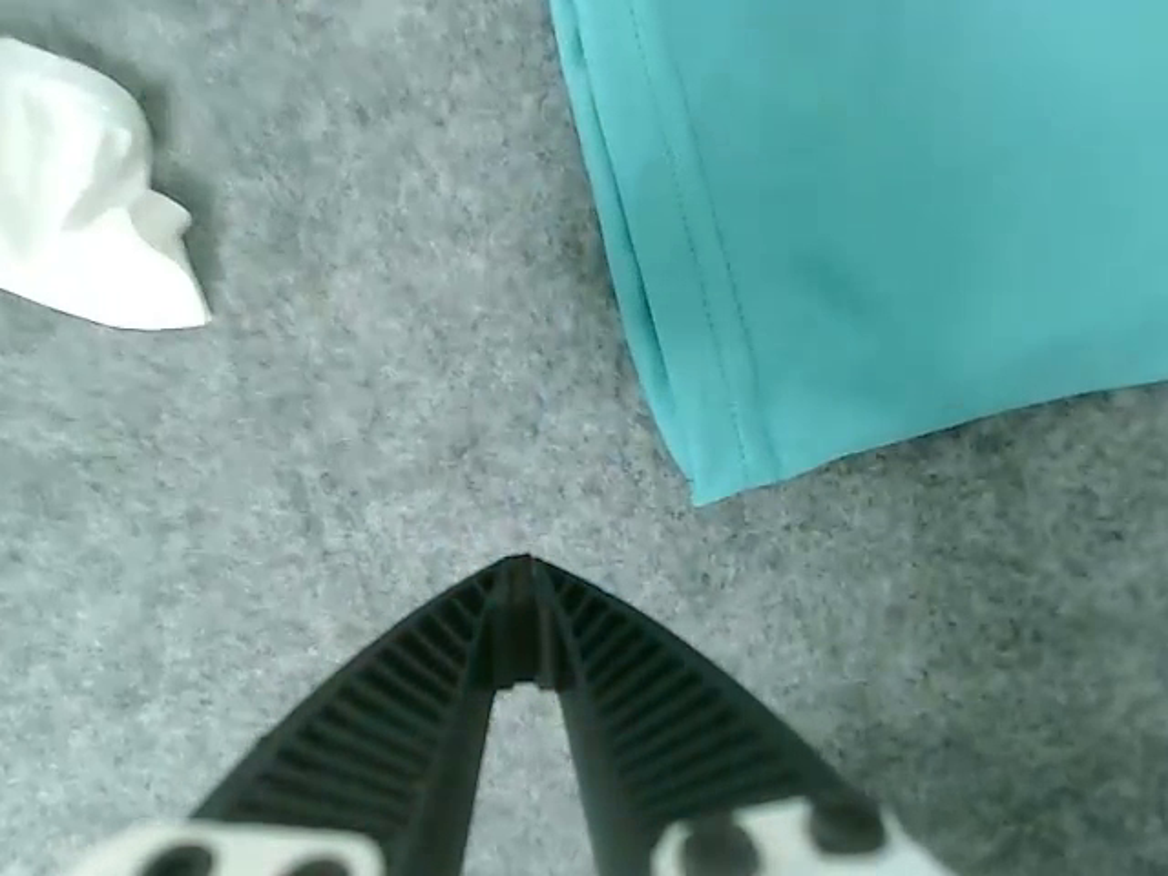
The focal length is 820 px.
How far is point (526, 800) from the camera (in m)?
0.210
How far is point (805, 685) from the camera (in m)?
0.201
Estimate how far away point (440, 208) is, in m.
0.189
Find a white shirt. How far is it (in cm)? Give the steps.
Position in the image: (90, 219)
Endpoints: (104, 75), (104, 323)
Apparent size = 323 - 75 = 248 px
True size ≈ 5.4 cm
Depth = focal length * true size / apparent size = 820 * 5.4 / 248 = 17.9 cm
